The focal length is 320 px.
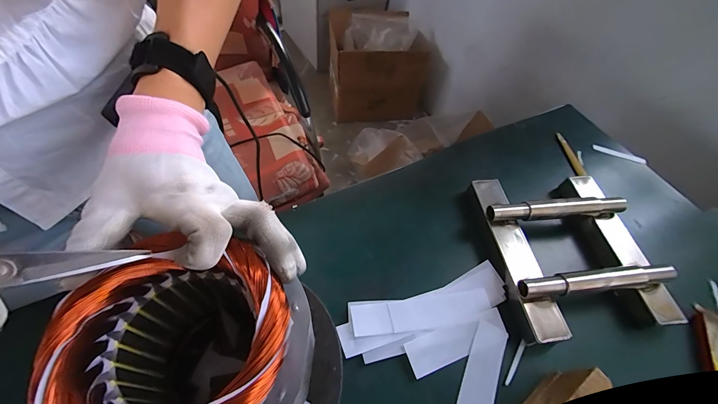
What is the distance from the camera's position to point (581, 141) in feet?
1.691

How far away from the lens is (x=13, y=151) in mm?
235

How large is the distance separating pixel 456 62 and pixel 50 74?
1.390m

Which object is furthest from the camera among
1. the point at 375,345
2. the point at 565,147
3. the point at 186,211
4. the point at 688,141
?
the point at 688,141

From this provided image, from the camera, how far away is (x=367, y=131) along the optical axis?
112.5 cm

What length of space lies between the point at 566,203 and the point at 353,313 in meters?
0.283

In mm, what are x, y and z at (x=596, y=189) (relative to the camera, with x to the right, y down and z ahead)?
(320, -16, 427)

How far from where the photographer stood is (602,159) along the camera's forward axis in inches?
20.00

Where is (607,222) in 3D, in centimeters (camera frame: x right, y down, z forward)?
(32.4, 2.7, 41.4)

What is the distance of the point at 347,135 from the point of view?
4.813ft

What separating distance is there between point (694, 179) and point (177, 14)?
4.214 ft

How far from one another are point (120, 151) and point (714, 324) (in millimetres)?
609

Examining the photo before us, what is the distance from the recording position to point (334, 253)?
14.45 inches

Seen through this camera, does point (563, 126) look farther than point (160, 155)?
Yes

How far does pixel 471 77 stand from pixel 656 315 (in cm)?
117.9

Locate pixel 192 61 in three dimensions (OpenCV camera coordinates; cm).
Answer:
(-12.2, -10.3, 23.3)

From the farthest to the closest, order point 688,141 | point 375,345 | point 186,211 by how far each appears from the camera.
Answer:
1. point 688,141
2. point 375,345
3. point 186,211

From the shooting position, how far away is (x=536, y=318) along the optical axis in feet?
1.062

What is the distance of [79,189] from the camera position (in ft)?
0.949

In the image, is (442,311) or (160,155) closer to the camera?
(160,155)

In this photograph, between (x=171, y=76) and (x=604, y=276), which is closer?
(x=171, y=76)

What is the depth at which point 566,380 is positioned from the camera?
0.905 ft

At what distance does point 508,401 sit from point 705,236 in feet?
1.297
